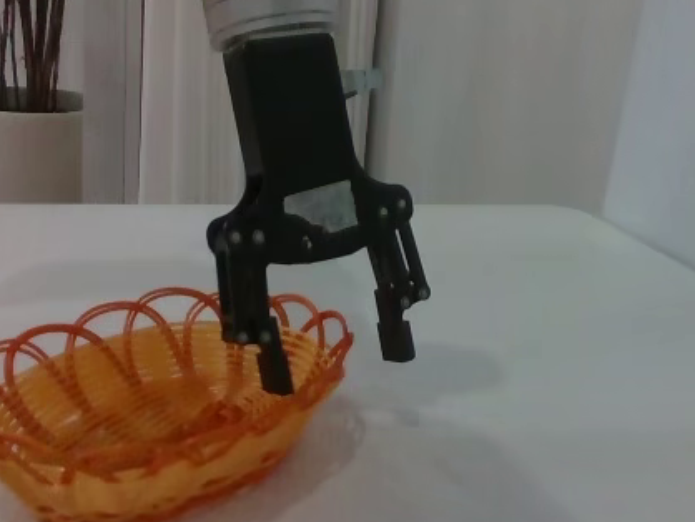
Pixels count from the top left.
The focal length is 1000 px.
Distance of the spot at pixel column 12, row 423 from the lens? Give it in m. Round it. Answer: I'd estimate 0.42 metres.
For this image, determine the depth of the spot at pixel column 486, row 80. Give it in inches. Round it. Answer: Approximately 52 inches.
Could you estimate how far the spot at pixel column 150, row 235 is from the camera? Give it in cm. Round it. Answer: Depth: 72 centimetres.
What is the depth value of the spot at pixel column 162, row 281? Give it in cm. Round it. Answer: Depth: 63 centimetres.
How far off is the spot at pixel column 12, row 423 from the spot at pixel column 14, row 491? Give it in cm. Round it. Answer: Roughly 5 centimetres in a straight line.
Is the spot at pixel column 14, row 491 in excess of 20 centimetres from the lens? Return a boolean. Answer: true
